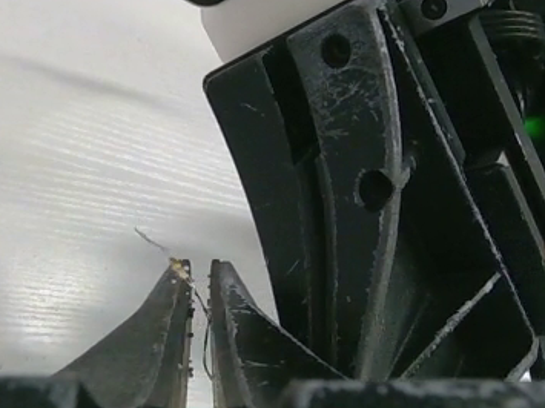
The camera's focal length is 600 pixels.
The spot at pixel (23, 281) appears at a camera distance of 11.8 inches.
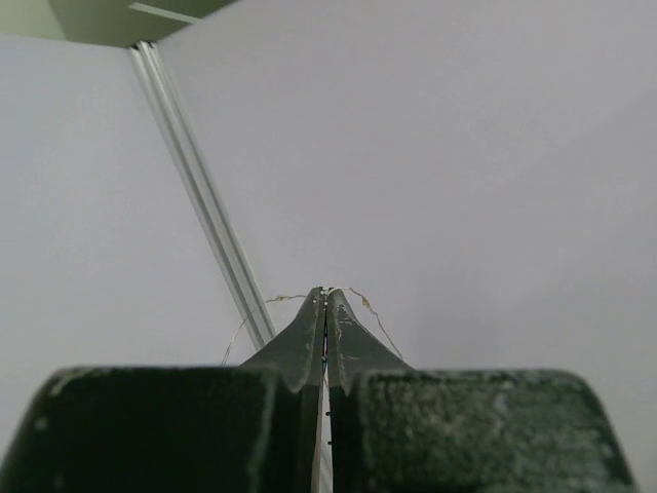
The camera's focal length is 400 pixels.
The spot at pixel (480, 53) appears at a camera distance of 18.2 inches.
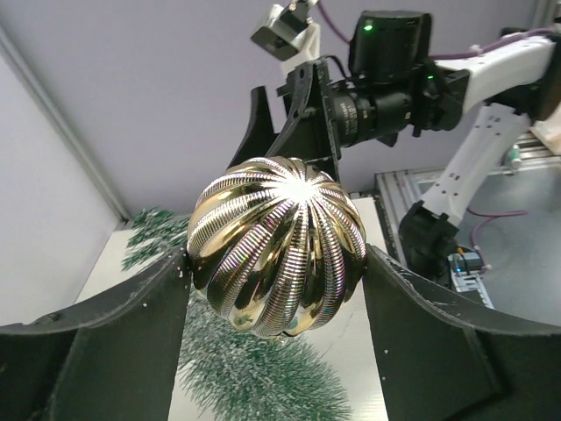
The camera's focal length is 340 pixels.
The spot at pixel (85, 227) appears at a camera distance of 34.0 inches.
